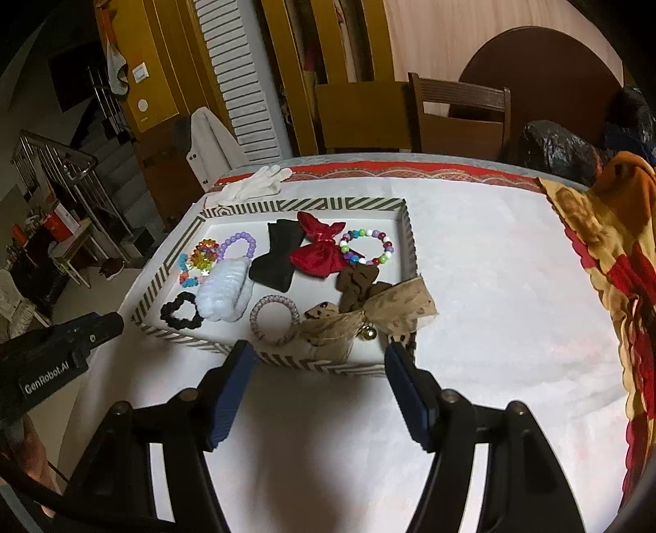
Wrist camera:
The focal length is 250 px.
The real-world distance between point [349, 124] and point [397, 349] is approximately 93.8 cm.
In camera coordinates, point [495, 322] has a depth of 21.5 cm.
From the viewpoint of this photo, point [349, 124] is 80.6 cm away.
